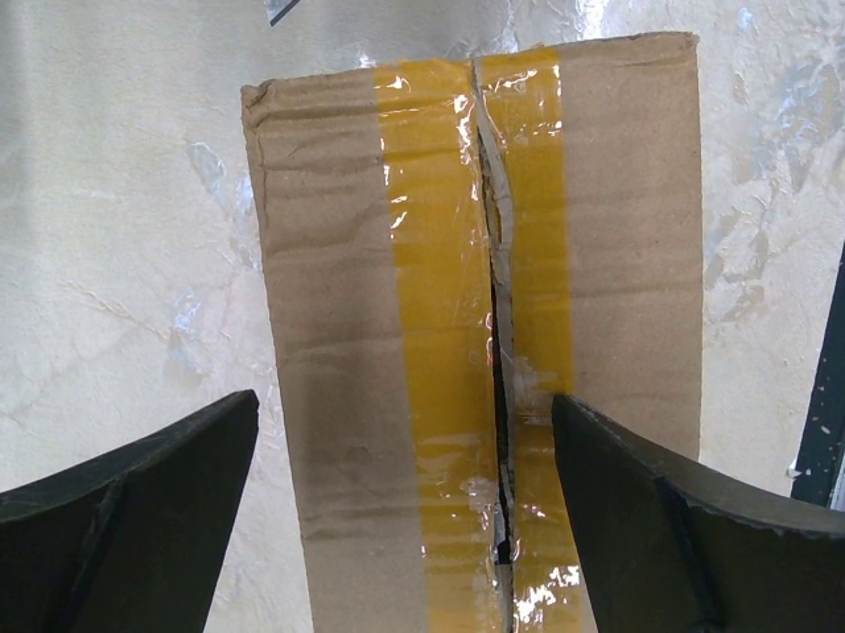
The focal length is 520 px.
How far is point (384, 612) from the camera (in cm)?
14.8
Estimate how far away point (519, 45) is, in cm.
24.4
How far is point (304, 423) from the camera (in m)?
0.137
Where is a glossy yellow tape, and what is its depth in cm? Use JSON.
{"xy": [427, 115], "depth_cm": 12.0}
